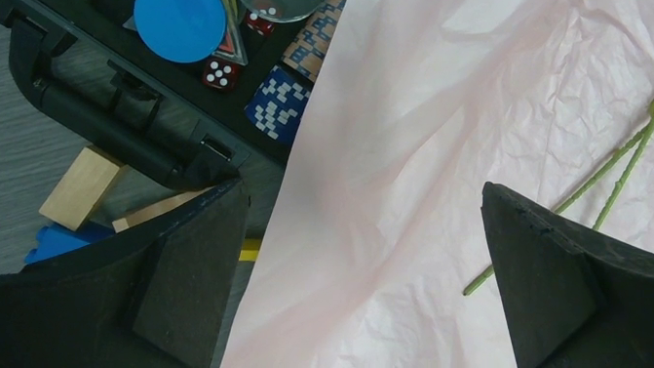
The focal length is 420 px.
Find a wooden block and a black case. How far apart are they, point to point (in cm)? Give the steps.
Wooden block: at (88, 180), depth ≈ 26.5 cm
Black case: at (54, 16), depth ≈ 22.8 cm
Offset in the image plane ≈ 9.4 cm
Depth offset = 26.5 - 22.8 = 3.7 cm
Distance = √(offset in the image plane² + depth offset²) = √(9.4² + 3.7²) = 10.1 cm
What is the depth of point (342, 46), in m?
0.17
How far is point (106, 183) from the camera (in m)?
0.27
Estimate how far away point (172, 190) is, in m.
0.29
